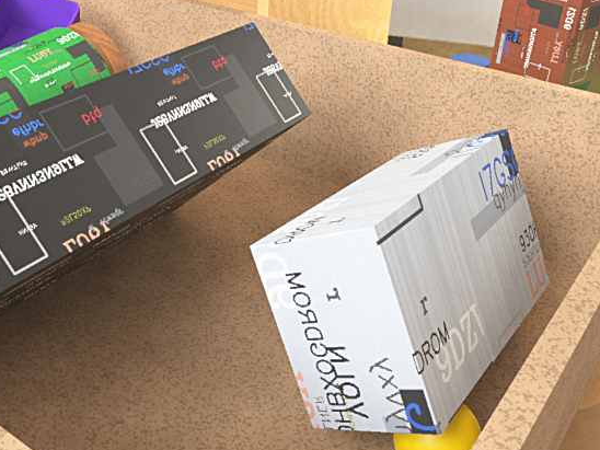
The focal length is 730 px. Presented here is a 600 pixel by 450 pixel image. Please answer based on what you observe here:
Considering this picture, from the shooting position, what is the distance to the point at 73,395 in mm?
376

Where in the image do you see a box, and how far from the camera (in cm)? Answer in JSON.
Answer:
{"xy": [405, 286], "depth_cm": 30.2}

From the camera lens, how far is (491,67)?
0.682 m

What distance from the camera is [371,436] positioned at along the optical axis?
0.368 meters

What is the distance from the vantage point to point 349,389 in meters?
0.324

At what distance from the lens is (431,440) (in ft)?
1.069

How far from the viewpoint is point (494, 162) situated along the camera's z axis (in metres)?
0.392

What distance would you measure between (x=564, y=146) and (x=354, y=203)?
0.194m

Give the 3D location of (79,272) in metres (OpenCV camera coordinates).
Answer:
(-0.143, 0.031, 0.468)

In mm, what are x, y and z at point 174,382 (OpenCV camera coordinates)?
(-67, 85, 390)

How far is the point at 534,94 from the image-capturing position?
0.470m

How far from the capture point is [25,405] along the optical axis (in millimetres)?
368
